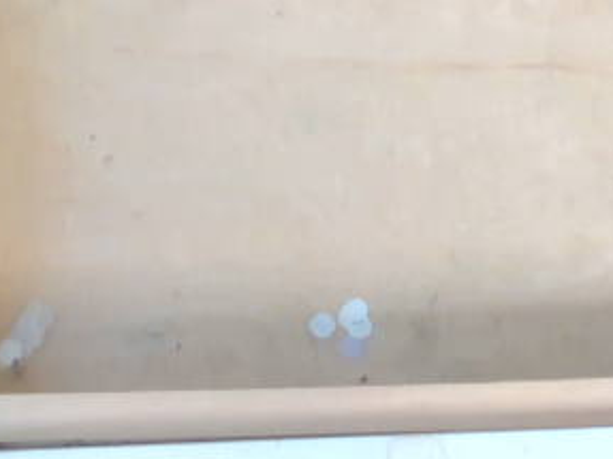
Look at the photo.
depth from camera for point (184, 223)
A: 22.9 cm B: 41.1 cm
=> B
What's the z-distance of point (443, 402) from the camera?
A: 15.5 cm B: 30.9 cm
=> B
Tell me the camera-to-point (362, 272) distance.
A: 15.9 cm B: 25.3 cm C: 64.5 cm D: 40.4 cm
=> D
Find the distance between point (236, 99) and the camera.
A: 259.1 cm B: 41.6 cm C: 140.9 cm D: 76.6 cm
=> B
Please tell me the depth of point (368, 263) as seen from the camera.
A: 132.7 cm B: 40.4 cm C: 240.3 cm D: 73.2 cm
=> B
